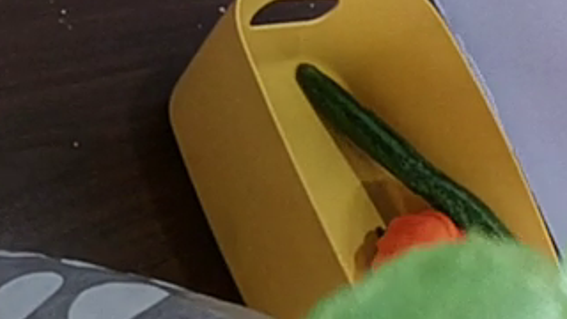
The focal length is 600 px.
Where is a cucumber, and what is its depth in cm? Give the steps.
Pixel: (333, 103)
Endpoints: (297, 73), (494, 235)
Size in pixels = √((494 - 297)² + (235 - 73)²) = 255 px
Actual size ≈ 20.4 cm
Distance from the camera = focal length · actual size / size in pixels = 600 · 20.4 / 255 = 48.0 cm
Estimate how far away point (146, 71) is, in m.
0.394
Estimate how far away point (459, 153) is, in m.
0.457
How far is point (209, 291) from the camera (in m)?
0.374
